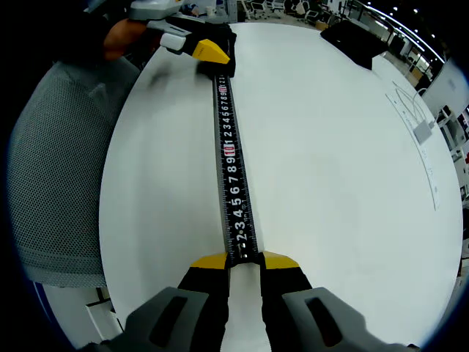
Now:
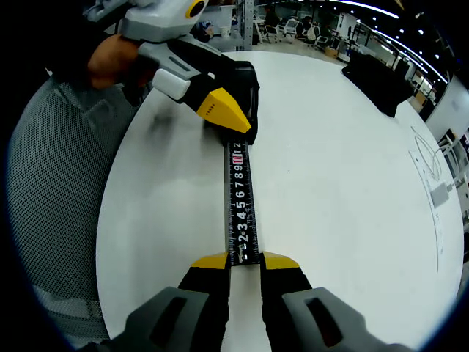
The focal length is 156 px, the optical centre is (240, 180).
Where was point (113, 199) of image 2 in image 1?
[121, 133]
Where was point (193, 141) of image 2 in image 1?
[187, 82]
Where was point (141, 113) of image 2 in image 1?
[142, 76]
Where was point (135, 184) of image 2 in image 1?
[140, 118]
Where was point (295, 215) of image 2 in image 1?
[268, 116]
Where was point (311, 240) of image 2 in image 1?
[284, 133]
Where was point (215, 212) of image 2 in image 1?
[204, 119]
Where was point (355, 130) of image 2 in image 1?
[325, 72]
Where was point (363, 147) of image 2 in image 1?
[333, 83]
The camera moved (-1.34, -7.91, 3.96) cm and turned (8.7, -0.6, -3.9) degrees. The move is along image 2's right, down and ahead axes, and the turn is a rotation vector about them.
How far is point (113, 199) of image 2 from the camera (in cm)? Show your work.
Same point in image 1: (121, 133)
Lens distortion: too large to triangulate
Depth by eye ≈ 15.0 cm
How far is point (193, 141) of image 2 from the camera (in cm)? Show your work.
Same point in image 1: (187, 82)
Lens distortion: too large to triangulate
Depth by eye ≈ 18.7 cm
